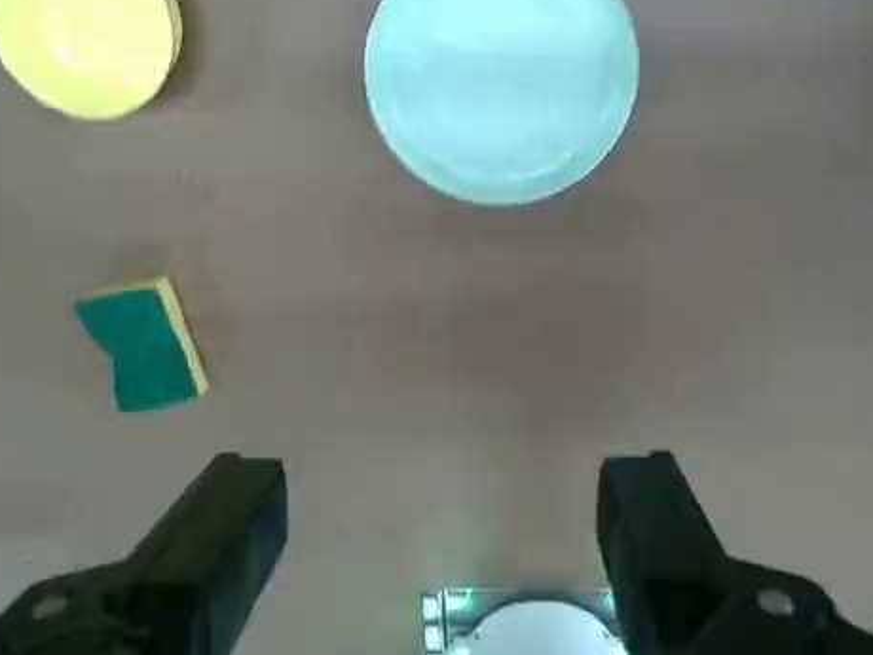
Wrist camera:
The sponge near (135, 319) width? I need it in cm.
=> 6 cm
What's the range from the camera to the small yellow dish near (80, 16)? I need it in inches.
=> 20 in
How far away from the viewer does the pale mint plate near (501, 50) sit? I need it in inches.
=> 20 in
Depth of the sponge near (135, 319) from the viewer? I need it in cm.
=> 56 cm
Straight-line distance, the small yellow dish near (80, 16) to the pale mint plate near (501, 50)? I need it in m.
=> 0.29 m
